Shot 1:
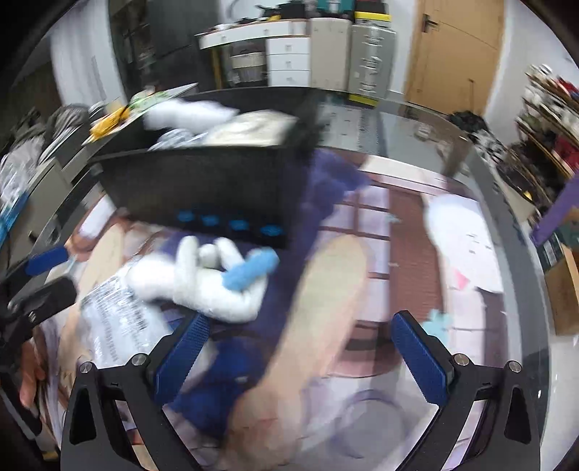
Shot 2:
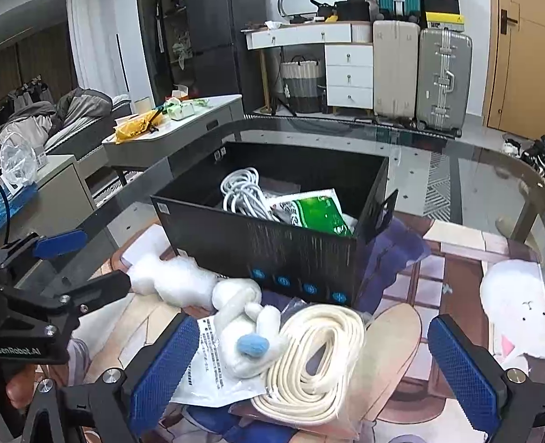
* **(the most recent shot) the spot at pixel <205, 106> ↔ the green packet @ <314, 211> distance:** 48.3 inches.
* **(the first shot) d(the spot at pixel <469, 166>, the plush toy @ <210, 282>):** 15.0 inches.
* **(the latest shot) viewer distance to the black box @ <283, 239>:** 7.0 inches.
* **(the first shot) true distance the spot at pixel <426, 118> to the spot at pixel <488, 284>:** 16.4 inches.
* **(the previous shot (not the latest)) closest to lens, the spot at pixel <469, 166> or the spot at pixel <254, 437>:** The spot at pixel <254, 437>.
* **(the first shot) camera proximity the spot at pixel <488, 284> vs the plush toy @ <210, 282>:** The plush toy @ <210, 282>.
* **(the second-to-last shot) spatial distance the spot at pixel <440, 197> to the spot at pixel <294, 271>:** 6.5 inches.
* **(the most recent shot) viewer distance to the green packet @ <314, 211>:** 9.5 inches.
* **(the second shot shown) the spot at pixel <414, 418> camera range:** 4.7 inches.
